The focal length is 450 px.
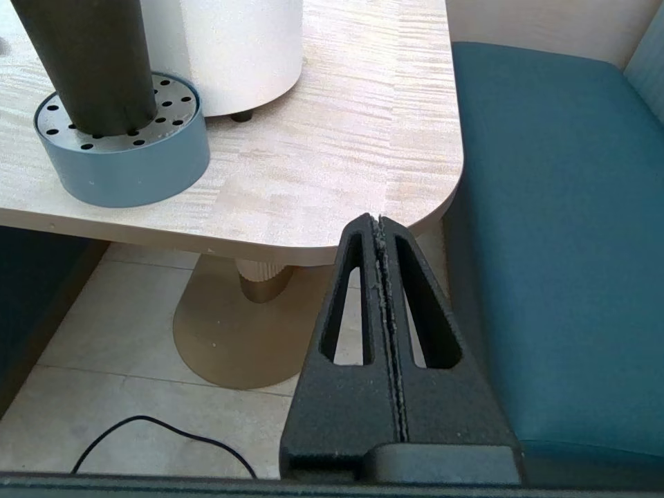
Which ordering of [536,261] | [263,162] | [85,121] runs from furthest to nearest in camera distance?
[536,261]
[263,162]
[85,121]

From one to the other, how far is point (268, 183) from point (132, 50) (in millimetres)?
130

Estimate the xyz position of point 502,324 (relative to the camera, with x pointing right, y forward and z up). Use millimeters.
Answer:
(248, 647, -110)

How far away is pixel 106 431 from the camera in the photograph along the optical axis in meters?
0.878

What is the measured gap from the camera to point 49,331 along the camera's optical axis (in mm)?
983

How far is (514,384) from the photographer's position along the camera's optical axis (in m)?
0.581

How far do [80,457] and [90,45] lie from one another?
0.842m

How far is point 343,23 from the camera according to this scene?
59.0cm

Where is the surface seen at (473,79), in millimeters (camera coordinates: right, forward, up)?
(358, 1131, 431)

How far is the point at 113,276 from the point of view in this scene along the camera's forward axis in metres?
1.145

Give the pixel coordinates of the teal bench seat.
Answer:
(580, 241)

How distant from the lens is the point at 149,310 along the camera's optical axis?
1.070 meters

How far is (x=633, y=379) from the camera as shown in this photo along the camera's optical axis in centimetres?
57.4

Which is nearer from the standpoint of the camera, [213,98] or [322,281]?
[213,98]

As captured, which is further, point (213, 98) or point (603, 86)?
point (603, 86)

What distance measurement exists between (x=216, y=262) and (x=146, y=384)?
35.2 cm

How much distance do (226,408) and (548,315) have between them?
2.096ft

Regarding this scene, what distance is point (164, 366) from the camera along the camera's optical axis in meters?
0.968
